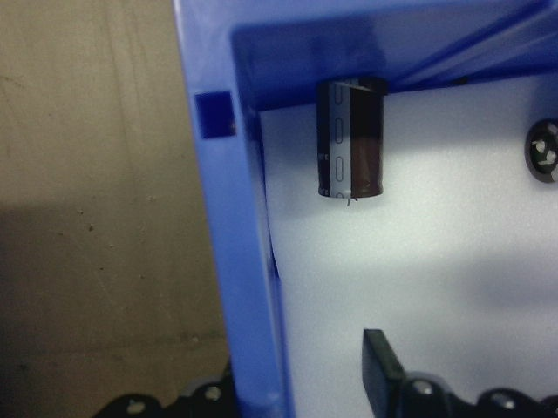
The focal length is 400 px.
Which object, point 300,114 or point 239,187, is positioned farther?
point 300,114

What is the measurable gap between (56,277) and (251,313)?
18.8cm

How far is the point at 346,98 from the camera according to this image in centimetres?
16.4

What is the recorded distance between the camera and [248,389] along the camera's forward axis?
108 millimetres

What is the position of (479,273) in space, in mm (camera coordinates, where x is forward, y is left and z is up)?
(212, -103, -34)

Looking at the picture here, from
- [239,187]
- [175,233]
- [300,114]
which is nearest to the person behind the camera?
[239,187]

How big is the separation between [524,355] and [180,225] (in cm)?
20.6

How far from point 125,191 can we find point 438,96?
6.85 inches

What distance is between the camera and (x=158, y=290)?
239 millimetres

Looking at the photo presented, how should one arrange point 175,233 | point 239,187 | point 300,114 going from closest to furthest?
point 239,187
point 300,114
point 175,233

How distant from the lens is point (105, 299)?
239mm

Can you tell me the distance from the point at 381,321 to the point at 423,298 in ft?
0.083

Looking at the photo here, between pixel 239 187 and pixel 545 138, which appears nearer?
pixel 239 187

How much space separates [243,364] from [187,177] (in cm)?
14.4

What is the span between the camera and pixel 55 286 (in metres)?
0.237

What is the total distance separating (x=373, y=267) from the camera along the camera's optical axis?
0.208 metres

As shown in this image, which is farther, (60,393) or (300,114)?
(60,393)

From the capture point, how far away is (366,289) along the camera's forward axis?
0.690ft

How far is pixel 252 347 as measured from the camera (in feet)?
0.341

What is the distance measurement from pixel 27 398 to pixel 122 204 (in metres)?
0.139

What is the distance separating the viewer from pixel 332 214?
0.671 feet

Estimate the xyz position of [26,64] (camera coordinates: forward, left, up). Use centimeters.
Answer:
(21.7, 13.9, 7.8)

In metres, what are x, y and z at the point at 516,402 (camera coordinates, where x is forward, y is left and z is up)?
(0.101, -0.059, -0.049)
